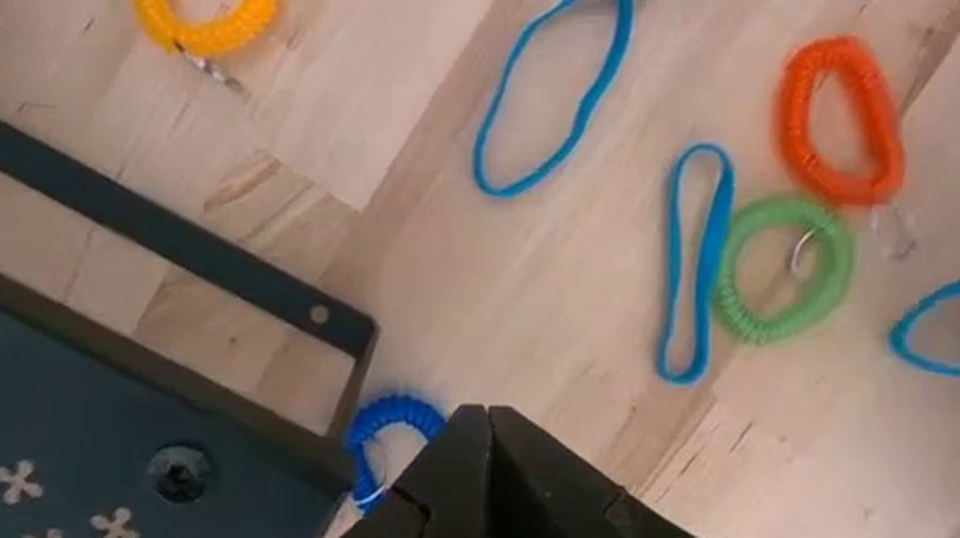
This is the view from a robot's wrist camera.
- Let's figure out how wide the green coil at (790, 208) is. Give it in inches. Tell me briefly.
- Around 1.8 in across.
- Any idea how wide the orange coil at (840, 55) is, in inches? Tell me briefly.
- Approximately 1.5 in.
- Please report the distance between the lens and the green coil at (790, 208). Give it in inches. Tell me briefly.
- It's about 9.0 in away.
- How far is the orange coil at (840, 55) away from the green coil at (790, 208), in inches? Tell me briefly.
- Just about 2.0 in.
